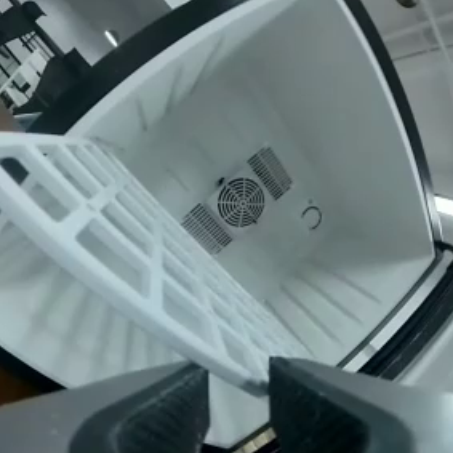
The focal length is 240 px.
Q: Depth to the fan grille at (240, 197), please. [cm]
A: 38.3 cm
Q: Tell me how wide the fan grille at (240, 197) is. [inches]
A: 3.0 in
